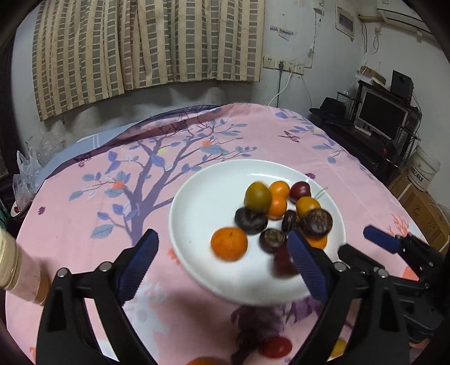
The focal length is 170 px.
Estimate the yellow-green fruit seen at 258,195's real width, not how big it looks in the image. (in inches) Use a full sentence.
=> A gripper closing on the yellow-green fruit seen at 258,195 needs an opening of about 1.4 inches.
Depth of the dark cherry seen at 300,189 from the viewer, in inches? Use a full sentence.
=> Relative to the camera, the dark cherry seen at 300,189 sits at a depth of 10.0 inches.
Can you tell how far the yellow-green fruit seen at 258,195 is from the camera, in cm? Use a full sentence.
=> Seen from the camera, the yellow-green fruit seen at 258,195 lies at a depth of 21.7 centimetres.
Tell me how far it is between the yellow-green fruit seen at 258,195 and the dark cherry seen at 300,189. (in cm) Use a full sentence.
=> The real-world distance between the yellow-green fruit seen at 258,195 and the dark cherry seen at 300,189 is approximately 8.5 centimetres.
